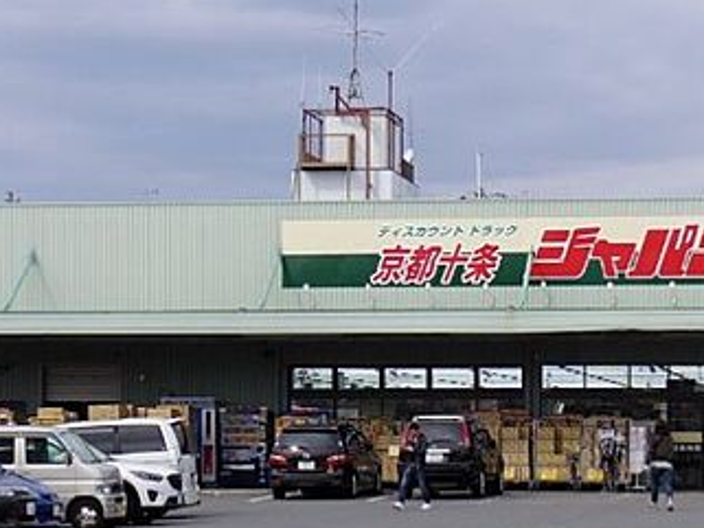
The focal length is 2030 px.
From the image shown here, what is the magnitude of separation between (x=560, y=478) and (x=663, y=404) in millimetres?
4276

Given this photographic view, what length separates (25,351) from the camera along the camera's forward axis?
5162cm

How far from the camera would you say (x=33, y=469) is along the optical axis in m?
31.2

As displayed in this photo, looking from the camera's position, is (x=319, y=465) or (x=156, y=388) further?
(x=156, y=388)

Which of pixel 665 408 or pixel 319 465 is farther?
pixel 665 408

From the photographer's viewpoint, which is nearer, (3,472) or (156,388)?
(3,472)

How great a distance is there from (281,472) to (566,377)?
1102cm

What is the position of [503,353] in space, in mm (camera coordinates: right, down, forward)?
(3723, 2212, 49817)

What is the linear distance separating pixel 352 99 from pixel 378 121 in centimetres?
151

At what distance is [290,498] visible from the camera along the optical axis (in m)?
42.3

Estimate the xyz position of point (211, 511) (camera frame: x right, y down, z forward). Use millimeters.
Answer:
(-2546, 4496, 36838)

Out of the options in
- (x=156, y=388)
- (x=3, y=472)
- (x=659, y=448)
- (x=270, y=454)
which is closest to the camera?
(x=3, y=472)

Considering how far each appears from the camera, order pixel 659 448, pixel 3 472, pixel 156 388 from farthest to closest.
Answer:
1. pixel 156 388
2. pixel 659 448
3. pixel 3 472

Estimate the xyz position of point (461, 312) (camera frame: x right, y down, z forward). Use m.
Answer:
(2.52, 1.11, 46.58)

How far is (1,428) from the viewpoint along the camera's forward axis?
1249 inches

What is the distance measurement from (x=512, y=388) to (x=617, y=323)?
544 cm

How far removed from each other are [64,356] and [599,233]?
14027 mm

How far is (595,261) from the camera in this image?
4804 cm

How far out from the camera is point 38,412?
4839cm

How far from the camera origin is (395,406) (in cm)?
5023

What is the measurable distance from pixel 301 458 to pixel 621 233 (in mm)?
11320

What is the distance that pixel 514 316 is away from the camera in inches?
1811

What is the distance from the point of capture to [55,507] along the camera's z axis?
2986 centimetres
